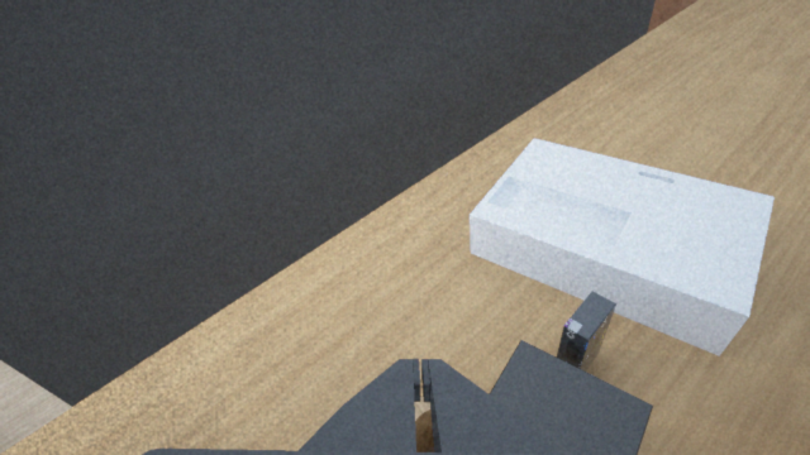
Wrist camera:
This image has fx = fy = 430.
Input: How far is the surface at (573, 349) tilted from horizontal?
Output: about 90°
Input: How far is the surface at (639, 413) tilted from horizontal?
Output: about 0°
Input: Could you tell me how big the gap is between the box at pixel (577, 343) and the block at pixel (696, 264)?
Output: about 4 cm
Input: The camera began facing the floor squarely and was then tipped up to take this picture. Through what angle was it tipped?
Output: about 47°
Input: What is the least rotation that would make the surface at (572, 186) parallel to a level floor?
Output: about 0°
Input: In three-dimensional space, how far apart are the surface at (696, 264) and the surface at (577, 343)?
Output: about 12 cm
